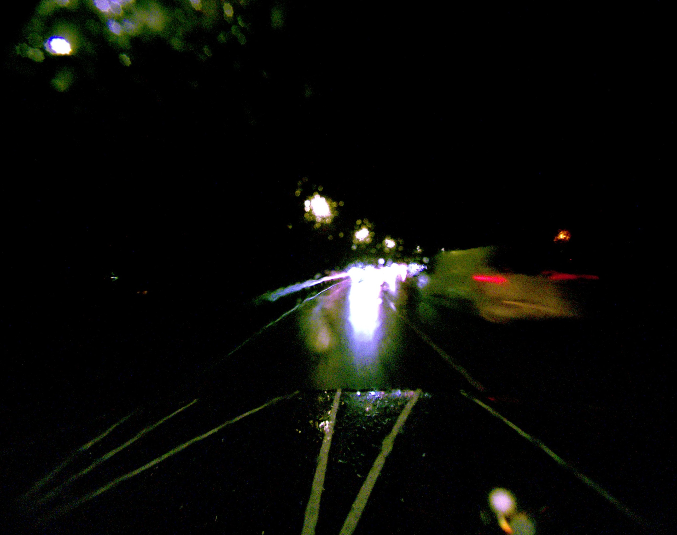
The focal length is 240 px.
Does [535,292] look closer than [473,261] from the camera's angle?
Yes

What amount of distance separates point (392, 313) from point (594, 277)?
544 centimetres

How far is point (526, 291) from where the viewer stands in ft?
12.6

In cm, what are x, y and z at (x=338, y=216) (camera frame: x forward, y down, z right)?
(2087, -466, -7)

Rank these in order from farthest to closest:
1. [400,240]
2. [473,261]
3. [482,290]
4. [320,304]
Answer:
[320,304] → [473,261] → [482,290] → [400,240]

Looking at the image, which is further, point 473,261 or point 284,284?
point 284,284

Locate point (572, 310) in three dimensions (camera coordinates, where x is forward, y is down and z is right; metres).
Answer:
(3.65, 0.61, 3.58)

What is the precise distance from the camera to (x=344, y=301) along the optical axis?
38.9 feet

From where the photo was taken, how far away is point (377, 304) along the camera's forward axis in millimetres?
10532

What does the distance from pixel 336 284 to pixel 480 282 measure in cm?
1759

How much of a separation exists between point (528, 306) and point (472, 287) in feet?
4.81

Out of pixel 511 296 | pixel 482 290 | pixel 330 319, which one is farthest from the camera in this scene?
pixel 330 319

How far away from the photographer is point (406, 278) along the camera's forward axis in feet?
93.0

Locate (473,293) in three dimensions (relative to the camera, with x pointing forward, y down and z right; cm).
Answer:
(518, 50, 291)

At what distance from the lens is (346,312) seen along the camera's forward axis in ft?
29.4

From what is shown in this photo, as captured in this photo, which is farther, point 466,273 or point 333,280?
point 333,280

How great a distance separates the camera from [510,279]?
163 inches

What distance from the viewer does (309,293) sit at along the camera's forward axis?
1509cm

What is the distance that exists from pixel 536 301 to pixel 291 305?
28.2 ft

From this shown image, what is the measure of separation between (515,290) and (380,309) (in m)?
5.60

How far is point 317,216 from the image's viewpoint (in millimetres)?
20274

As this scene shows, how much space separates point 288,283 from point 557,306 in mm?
23414

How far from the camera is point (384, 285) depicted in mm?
19758
